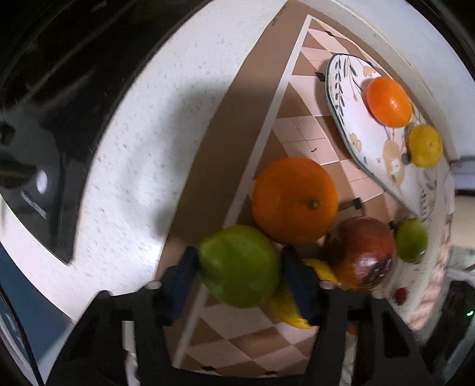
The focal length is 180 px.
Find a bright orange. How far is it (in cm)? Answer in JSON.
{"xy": [294, 194], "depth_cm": 10.2}
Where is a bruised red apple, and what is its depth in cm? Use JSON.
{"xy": [360, 247], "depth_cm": 10.8}
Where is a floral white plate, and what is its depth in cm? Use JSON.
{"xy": [376, 146], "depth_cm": 15.9}
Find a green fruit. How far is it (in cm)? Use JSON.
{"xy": [240, 262], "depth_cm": 10.1}
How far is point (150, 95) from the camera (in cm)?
12.8
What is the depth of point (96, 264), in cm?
12.4
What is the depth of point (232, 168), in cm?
14.2
